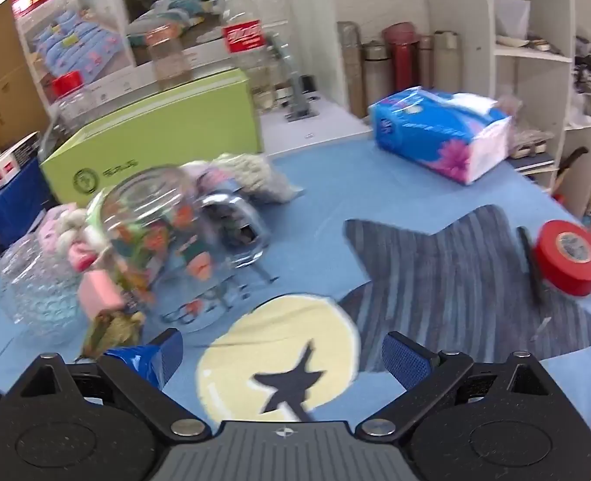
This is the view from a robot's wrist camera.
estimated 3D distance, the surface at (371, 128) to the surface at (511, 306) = 11.2 inches.
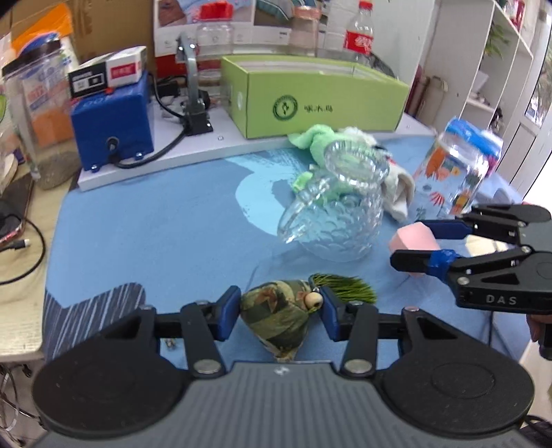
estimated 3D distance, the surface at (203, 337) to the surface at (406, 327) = 2.8 inches.
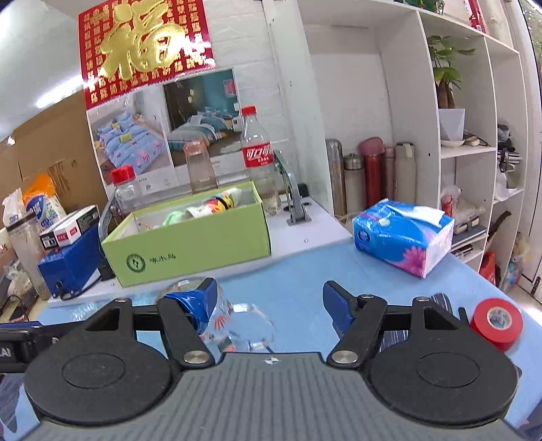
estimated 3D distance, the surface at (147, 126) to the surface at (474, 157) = 40.4 inches.
